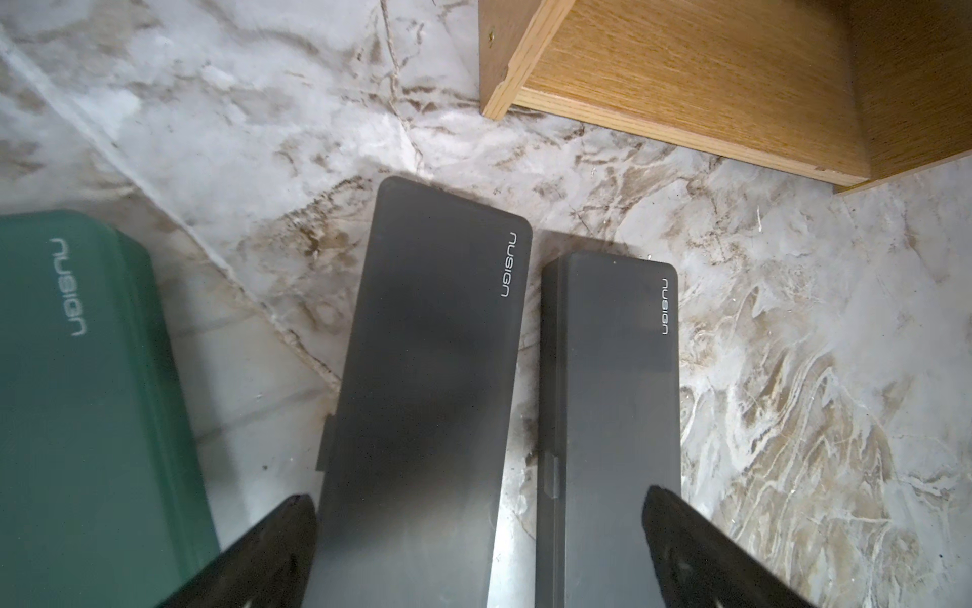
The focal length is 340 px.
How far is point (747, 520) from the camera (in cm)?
22.0
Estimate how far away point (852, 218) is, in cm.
28.8
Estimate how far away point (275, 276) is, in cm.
14.0
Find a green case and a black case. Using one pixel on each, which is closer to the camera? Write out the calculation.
Green case: pixel (106, 522), depth ≈ 9.8 cm
Black case: pixel (609, 298), depth ≈ 16.4 cm
Compare the depths: 9.8 < 16.4
Closer: green case
